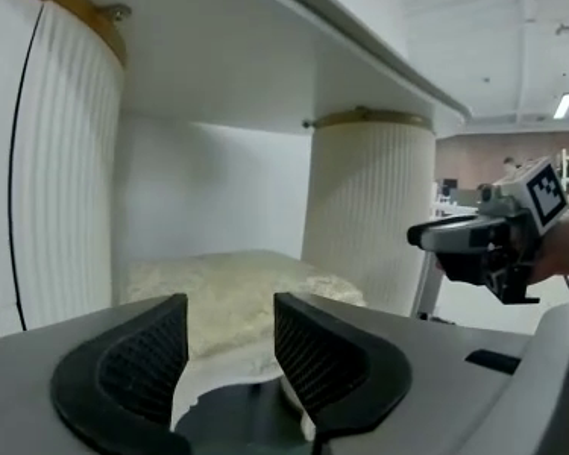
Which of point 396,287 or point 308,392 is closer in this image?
point 308,392

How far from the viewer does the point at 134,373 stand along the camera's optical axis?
0.183 ft

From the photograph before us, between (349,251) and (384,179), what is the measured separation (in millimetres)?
151

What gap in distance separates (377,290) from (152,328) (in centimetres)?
46.1

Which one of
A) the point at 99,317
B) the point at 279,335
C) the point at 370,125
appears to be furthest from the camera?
the point at 370,125

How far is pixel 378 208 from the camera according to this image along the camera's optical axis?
0.430m

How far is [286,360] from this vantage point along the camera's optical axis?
0.097 meters

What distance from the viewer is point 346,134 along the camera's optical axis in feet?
1.407

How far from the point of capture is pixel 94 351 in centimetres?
4.3

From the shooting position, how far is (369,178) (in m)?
0.423

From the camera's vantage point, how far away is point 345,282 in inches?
15.81

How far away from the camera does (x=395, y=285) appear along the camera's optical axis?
0.454 metres

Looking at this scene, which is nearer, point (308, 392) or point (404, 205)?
point (308, 392)

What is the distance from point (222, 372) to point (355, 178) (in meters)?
0.378

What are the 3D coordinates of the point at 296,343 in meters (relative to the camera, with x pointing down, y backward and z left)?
(0.045, -0.088, -0.006)

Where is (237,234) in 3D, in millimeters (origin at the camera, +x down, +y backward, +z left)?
(23, -682, 139)

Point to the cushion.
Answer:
(237, 287)

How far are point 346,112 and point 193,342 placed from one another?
447 millimetres
